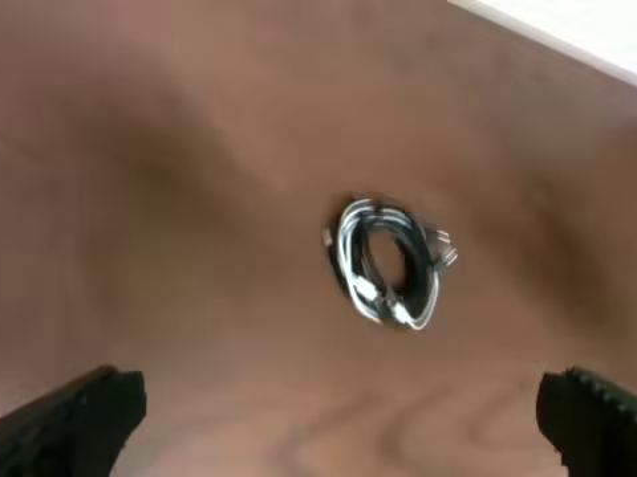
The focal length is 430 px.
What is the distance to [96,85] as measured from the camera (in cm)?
35.0

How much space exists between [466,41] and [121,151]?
1.590 ft

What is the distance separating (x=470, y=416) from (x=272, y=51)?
41.1 centimetres

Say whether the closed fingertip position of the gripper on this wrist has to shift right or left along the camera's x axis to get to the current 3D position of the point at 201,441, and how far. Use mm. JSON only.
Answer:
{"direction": "left", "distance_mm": 87}

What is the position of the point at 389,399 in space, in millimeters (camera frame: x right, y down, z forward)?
(63, 142, 376)

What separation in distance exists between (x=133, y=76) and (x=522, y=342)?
1.528ft

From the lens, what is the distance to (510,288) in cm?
48.2

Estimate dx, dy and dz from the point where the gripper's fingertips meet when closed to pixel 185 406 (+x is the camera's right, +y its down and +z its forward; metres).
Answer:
(-0.098, 0.084, 0.212)

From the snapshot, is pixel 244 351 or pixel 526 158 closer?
pixel 244 351

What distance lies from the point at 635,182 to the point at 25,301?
83.5 cm

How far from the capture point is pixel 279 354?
1.139 ft

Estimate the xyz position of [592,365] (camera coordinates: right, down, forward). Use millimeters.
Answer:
(336, 156, 505)

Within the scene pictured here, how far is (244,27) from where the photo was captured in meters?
0.430

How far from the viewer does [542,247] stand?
528 mm

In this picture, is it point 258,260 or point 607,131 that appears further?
point 607,131

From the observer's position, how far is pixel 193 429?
30.5 cm

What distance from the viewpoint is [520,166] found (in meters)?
0.559

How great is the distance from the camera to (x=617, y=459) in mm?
73

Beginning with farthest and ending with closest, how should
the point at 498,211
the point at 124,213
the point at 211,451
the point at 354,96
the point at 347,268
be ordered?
1. the point at 498,211
2. the point at 354,96
3. the point at 347,268
4. the point at 124,213
5. the point at 211,451

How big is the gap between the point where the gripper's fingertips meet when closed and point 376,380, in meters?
0.299

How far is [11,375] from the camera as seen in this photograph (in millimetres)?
273

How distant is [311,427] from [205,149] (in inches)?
9.66

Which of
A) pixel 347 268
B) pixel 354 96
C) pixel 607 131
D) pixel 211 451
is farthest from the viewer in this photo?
pixel 607 131

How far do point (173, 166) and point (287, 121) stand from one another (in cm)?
12.0

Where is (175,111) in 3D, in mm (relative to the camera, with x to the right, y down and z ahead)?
(-120, -107, 371)

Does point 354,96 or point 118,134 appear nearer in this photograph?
point 118,134

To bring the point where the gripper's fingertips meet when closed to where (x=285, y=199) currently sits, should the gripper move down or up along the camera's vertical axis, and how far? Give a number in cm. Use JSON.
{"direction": "up", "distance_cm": 6.9}
